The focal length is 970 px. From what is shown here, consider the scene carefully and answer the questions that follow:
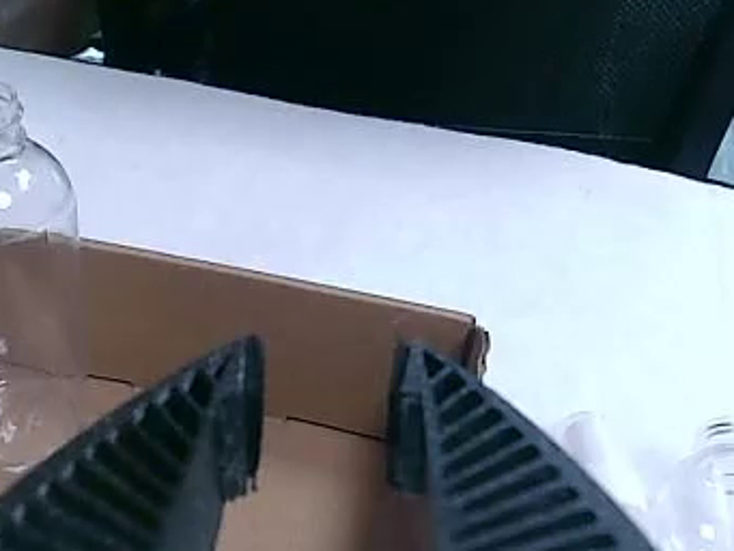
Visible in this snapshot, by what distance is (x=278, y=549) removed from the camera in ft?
1.00

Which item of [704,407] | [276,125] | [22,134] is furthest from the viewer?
[276,125]

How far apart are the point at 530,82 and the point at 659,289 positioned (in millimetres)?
298

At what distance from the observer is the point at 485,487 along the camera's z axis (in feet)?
0.32

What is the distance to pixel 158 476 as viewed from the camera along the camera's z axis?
10.7 cm

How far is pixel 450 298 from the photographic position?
42.4cm

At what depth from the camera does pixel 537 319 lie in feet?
1.37

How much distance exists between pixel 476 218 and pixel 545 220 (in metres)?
0.04

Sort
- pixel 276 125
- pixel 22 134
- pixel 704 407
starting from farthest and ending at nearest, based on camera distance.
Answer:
pixel 276 125 → pixel 704 407 → pixel 22 134

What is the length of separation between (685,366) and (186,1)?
1.475 ft

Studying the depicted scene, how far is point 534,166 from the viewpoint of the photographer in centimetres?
53.9

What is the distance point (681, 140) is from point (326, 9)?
0.28m

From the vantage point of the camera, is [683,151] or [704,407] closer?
[704,407]

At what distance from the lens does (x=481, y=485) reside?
0.10m

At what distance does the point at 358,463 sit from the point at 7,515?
0.816ft

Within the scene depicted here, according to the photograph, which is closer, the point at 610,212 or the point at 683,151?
the point at 610,212

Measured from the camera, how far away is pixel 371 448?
1.139 ft

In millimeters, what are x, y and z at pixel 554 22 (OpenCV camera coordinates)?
(131, -177, 676)

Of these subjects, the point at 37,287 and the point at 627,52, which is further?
the point at 627,52

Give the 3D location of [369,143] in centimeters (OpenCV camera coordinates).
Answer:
(0.1, -7.4, 53.6)

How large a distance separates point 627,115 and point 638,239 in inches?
10.33

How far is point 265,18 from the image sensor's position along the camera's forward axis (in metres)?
0.69

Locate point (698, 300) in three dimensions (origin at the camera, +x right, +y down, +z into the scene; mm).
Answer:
(149, 11, 448)
